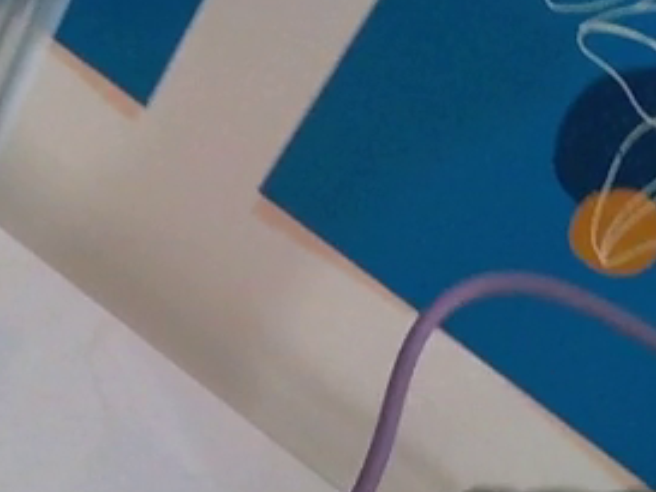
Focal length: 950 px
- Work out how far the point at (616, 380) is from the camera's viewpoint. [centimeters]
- 68.1 centimeters
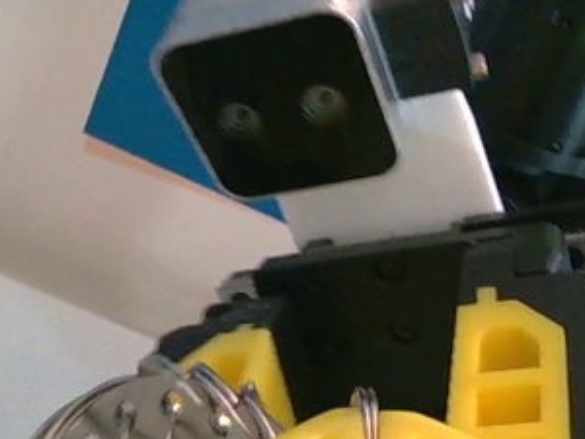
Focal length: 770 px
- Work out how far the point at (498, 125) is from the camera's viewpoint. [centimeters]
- 22.2 centimeters
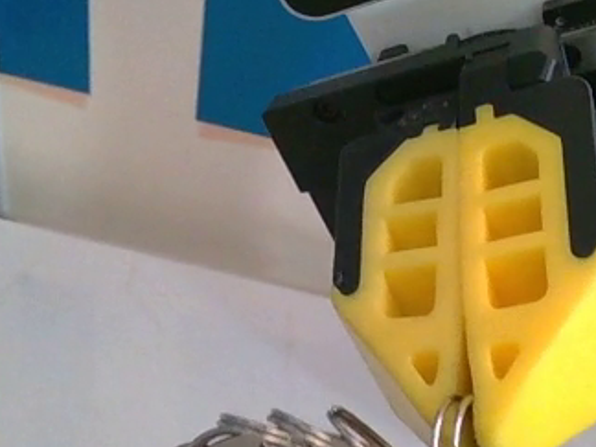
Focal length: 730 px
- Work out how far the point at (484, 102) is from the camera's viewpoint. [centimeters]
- 14.0 centimeters
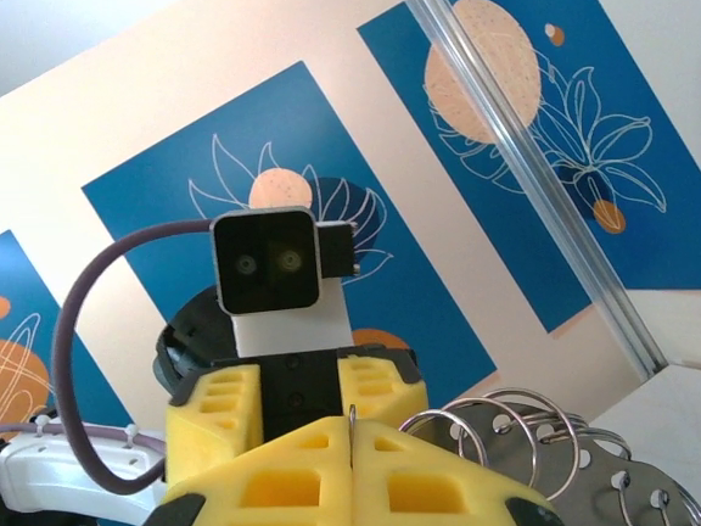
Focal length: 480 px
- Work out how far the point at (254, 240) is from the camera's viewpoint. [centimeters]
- 19.2 centimeters
